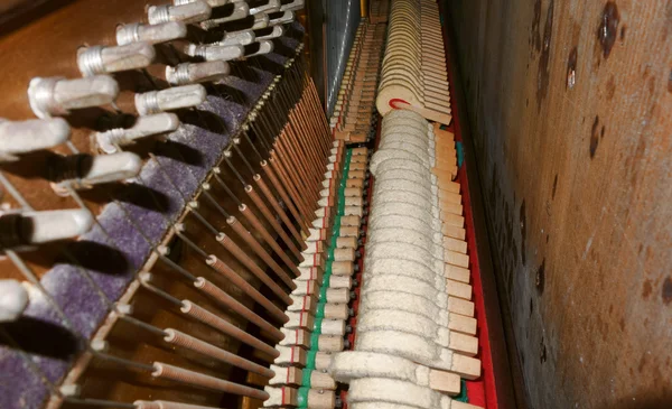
1. Tell which is farther away: the point at (72, 40) or the tuning pin near (92, 170).
point at (72, 40)
2. Range to the point at (2, 68)? Answer in m. Roughly is fine. Digits only.
0.22
3. Estimate the distance from the camera to the point at (87, 117). Answer in m. Roughly is fine. Digits only.
0.25
4. is the point at (167, 202) further away than 0.1m from cam
yes
5. Checking: how far is the point at (87, 117) from the tuning pin near (92, 170)? Answer in m. Roughly is fine. Digits only.
0.05
6. Checking: how far is the point at (167, 202) from the point at (72, 40)? Answer in m. Roughly is fine. Digits only.
0.08
